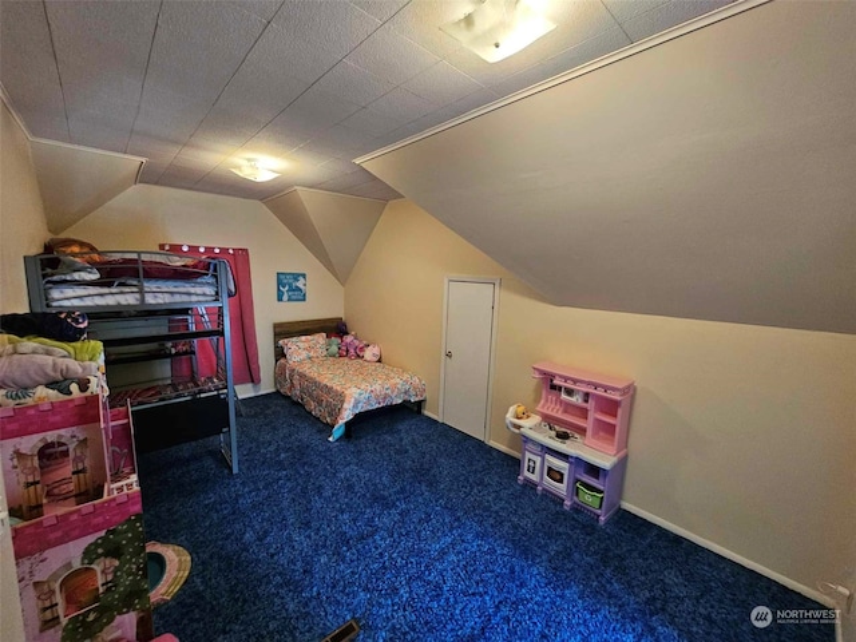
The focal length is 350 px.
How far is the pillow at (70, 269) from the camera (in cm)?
209.4
